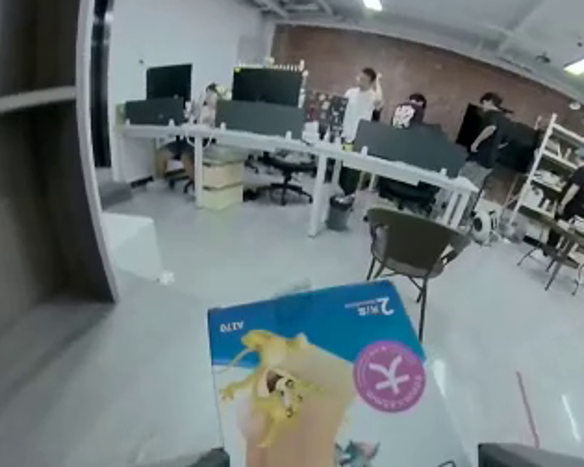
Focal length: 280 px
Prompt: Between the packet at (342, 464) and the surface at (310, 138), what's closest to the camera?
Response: packet at (342, 464)

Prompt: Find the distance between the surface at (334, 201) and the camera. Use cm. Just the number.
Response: 272.5

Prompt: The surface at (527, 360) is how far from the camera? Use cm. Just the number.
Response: 125.9

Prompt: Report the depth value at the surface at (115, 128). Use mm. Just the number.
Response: 3098

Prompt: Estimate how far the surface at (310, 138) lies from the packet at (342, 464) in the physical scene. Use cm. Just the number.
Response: 243.8

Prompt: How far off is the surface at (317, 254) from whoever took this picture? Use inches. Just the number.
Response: 89.0

